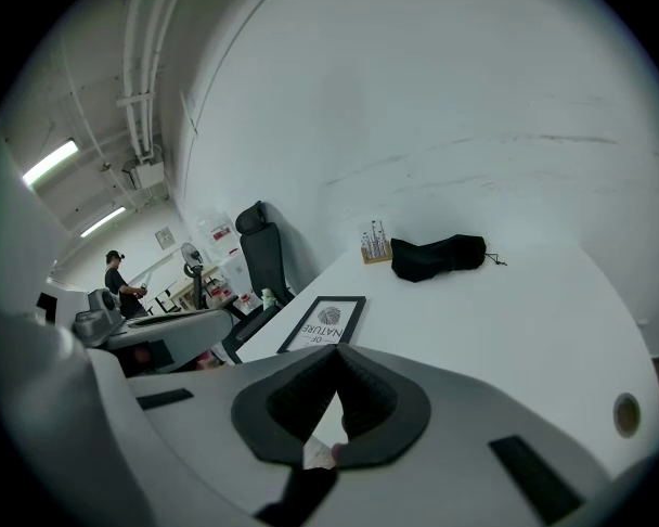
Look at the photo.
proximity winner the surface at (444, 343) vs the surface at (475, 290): the surface at (444, 343)
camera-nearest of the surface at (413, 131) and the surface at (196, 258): the surface at (413, 131)
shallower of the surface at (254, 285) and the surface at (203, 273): the surface at (254, 285)
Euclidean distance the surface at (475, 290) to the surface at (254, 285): 51.6 inches
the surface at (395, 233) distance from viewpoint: 23.0 inches
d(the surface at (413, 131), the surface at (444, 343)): 21.7 inches
